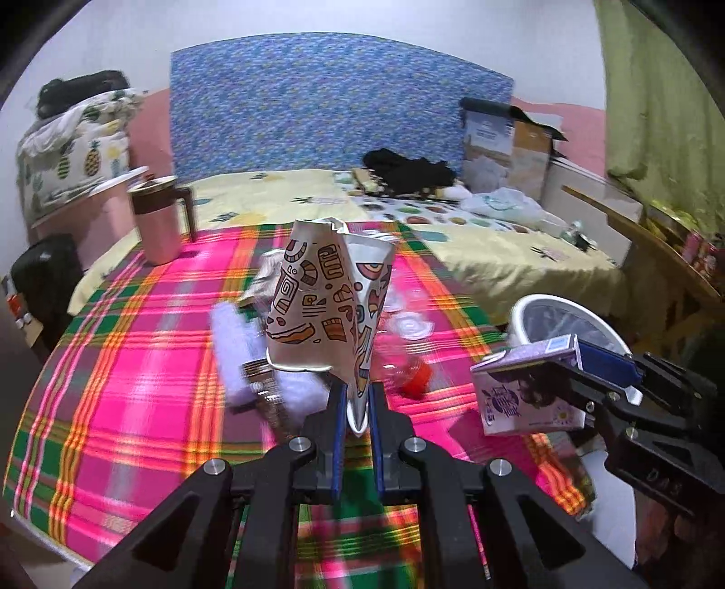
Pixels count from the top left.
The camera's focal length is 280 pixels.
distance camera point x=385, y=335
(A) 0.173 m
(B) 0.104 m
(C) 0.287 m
(C) 0.287 m
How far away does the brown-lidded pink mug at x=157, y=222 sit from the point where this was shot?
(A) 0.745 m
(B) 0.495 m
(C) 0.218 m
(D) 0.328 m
(D) 0.328 m
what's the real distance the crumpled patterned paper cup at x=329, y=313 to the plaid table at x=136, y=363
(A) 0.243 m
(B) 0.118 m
(A) 0.243 m
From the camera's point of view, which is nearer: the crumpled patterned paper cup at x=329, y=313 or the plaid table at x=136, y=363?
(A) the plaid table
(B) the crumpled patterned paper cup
(B) the crumpled patterned paper cup
